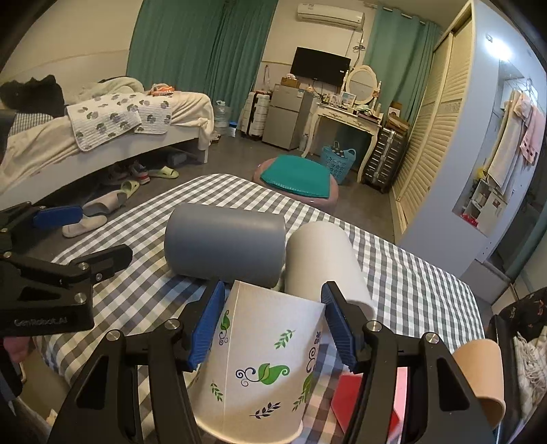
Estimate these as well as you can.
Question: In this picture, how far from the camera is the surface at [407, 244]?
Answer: 119.5 cm.

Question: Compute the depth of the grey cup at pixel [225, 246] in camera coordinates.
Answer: 16.5 cm.

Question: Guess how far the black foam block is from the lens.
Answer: Not in frame.

